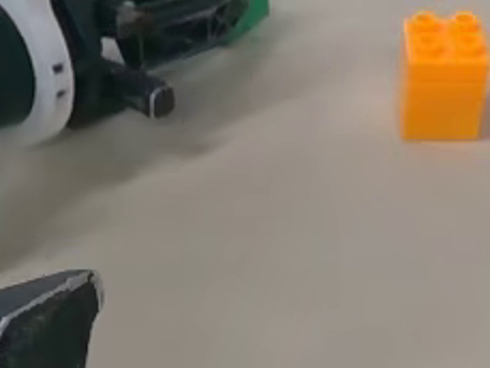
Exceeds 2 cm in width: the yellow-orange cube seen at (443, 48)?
Yes.

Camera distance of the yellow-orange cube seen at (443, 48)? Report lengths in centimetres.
31.9 cm.

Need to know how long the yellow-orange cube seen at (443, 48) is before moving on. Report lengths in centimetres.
4.7 cm.

